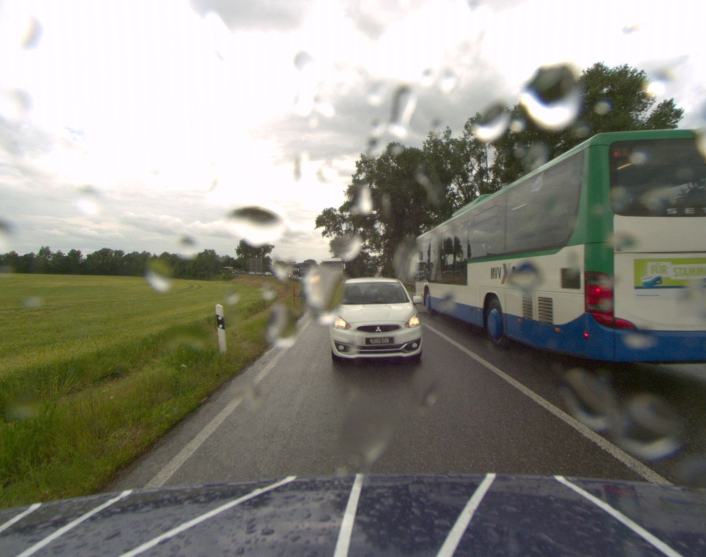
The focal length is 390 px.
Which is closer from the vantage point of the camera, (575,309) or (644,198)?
(644,198)

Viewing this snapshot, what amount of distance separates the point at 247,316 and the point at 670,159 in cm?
2133

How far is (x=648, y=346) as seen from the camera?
3.49 meters

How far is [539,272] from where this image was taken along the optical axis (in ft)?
18.2

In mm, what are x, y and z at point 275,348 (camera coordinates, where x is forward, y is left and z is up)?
(9074, 1813, -1642)

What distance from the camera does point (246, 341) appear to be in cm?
968

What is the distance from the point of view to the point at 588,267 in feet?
14.3

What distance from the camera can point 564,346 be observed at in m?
4.90

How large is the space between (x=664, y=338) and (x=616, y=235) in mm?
1128

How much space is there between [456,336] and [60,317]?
2072 centimetres

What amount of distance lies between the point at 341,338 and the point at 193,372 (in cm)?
237

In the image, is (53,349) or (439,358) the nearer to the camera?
(439,358)

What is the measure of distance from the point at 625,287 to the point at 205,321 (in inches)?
659

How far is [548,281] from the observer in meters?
5.26

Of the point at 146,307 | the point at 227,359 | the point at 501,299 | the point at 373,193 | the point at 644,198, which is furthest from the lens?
the point at 373,193

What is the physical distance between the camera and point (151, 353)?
11733 mm

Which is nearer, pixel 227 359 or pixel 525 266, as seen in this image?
pixel 525 266

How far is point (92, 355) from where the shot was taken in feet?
32.7

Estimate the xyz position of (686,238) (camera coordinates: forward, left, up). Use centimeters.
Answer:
(310, -272, 32)

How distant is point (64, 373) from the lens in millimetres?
8526

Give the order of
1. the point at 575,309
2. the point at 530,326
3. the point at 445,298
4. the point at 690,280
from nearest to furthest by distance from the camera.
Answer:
1. the point at 690,280
2. the point at 575,309
3. the point at 530,326
4. the point at 445,298

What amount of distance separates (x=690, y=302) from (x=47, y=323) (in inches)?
884

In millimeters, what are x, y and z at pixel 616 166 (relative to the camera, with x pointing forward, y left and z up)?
(4259, -2932, 1245)
